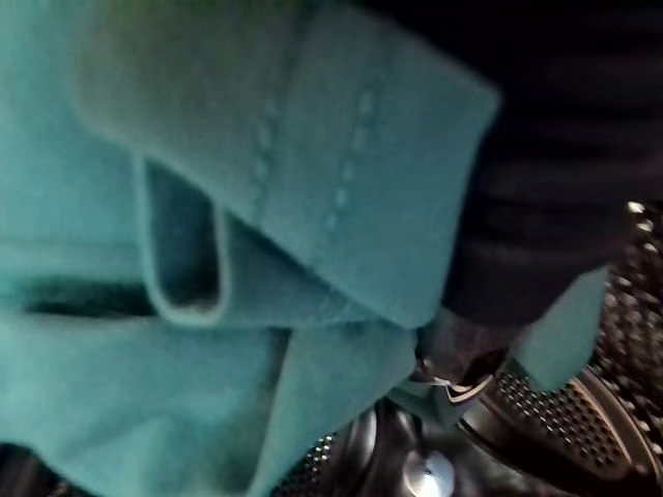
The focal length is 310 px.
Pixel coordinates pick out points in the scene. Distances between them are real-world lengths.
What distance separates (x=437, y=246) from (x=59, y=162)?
6.7cm

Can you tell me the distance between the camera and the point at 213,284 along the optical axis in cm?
6.2

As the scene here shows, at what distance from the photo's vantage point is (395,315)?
66 millimetres

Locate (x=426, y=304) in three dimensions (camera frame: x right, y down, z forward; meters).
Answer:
(0.019, 0.010, 0.067)

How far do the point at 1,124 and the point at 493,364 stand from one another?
4.61 inches

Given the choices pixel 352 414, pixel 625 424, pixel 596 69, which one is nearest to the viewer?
pixel 596 69

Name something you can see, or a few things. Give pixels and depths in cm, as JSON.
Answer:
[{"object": "washing machine drum", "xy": [565, 425], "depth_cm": 41.8}]

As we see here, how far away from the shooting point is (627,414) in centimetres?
37.2

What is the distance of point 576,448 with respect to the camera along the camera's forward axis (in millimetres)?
406

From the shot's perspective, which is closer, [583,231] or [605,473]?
[583,231]

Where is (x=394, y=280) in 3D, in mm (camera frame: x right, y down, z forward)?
(11, 4, 62)

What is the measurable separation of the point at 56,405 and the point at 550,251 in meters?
0.10

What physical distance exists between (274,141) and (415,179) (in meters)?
0.02

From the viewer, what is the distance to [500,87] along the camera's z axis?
4.8 centimetres

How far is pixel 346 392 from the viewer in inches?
2.96

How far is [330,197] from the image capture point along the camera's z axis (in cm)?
5.3

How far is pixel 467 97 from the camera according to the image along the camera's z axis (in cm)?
4.8

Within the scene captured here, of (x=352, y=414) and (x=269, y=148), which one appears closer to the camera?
(x=269, y=148)
